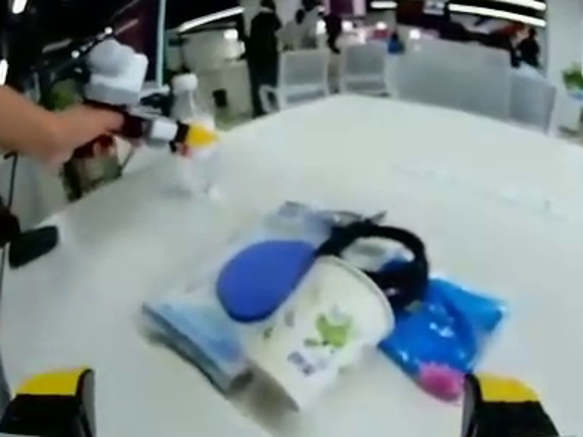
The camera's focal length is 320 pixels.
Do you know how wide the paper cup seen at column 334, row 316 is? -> Approximately 54 mm.
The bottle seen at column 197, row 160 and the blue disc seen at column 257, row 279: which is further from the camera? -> Probably the bottle.
